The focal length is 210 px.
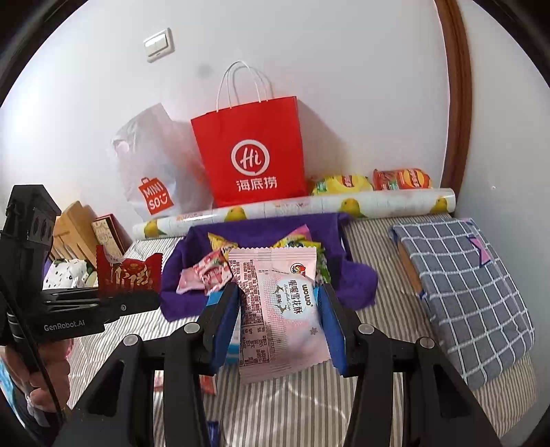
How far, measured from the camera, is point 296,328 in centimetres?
10.8

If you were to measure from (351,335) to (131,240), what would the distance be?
0.993 metres

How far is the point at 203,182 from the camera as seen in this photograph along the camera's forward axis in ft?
1.685

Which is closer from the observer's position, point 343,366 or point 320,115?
point 343,366

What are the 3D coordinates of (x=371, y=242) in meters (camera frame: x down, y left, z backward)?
(0.017, -0.185, -0.402)

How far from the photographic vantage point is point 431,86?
1.168ft

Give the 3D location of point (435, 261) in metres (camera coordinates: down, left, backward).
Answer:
(0.046, -0.264, -0.286)

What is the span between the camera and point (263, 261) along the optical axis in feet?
0.411

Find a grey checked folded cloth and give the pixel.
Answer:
[464,282]

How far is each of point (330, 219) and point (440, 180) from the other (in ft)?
1.532

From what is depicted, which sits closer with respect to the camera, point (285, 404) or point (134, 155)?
point (285, 404)

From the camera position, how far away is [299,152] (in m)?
0.425

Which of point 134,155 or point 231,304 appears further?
point 134,155

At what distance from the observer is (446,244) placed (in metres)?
0.315

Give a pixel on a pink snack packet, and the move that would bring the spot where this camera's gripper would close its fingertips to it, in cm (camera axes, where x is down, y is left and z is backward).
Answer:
(278, 309), offset (0.5, 0.1, 1.9)

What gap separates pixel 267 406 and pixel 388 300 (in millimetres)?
235

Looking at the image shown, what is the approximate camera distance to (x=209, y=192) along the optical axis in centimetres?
53.1

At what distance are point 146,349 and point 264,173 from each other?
435 millimetres

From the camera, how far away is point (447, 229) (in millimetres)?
340
